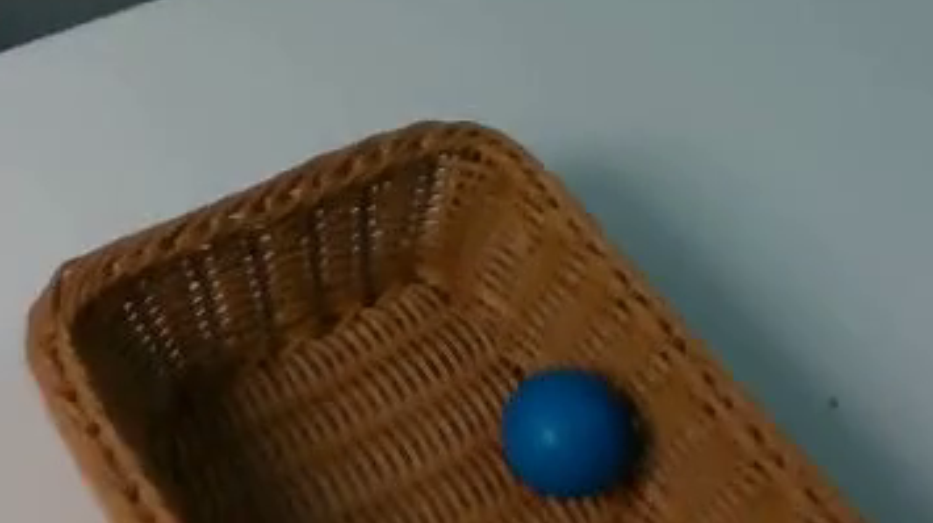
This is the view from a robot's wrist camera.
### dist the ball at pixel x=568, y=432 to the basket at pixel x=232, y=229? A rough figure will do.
13 cm

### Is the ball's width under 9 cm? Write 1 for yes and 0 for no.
1

